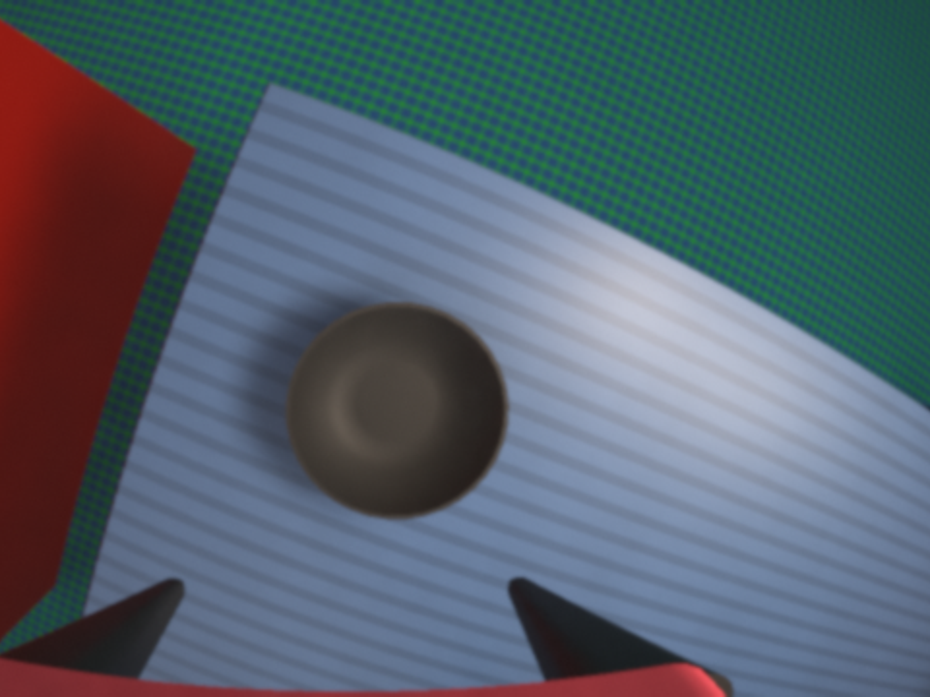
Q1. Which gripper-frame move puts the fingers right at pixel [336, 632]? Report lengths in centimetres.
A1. Left 2.1 cm, then down 19.0 cm, then forward 32.4 cm

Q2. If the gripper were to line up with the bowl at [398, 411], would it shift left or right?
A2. Right

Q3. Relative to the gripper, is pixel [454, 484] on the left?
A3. No

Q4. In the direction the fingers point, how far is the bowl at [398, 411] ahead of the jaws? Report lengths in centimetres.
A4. Roughly 31.1 cm

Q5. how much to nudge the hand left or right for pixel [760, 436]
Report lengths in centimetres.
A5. Right 31.7 cm

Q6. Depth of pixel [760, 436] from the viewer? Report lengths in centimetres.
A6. Roughly 44.7 cm

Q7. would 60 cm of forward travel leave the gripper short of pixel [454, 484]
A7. No

